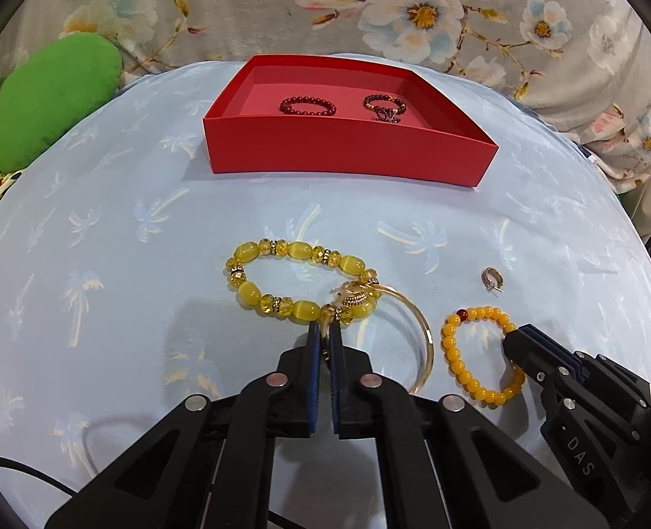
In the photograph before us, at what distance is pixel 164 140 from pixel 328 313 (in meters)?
0.234

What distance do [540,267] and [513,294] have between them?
56mm

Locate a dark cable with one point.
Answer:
[27,468]

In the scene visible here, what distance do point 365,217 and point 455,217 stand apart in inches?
2.97

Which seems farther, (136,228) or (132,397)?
(136,228)

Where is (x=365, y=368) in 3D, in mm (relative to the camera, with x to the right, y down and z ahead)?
(14, 37, 88)

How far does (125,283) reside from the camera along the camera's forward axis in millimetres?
128

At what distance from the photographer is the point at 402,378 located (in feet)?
0.395

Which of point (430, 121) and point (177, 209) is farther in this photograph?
point (430, 121)

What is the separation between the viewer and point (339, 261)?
0.151 metres

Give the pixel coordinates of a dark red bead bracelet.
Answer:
(284,106)

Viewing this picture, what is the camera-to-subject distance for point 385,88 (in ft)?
1.104

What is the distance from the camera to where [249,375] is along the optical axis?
0.114 meters

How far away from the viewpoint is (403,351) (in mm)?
128

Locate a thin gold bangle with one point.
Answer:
(428, 339)

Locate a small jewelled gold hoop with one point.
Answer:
[354, 299]

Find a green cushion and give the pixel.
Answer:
(52, 105)

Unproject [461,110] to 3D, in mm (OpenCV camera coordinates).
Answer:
(145, -163, 220)

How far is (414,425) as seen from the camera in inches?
2.27

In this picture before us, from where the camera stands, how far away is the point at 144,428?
0.088 metres

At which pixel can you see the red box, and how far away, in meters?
(349,151), 0.182 meters

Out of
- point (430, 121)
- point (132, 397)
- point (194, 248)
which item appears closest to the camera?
point (132, 397)

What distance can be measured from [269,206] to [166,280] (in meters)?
0.083
